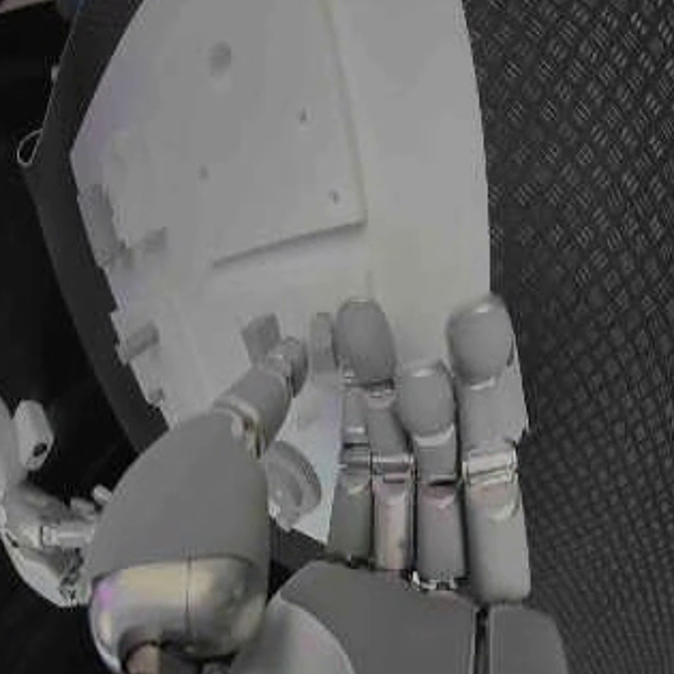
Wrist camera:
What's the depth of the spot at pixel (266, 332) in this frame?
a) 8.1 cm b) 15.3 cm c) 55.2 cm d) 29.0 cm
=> b)
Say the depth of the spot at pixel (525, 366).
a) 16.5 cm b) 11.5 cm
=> b)
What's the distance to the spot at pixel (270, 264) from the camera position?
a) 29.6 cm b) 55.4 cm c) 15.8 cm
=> c)
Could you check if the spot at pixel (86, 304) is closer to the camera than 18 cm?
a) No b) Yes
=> a)
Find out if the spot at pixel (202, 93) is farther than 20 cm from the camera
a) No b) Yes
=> a)
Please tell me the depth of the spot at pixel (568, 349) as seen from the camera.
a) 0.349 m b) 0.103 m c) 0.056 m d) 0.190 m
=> b)
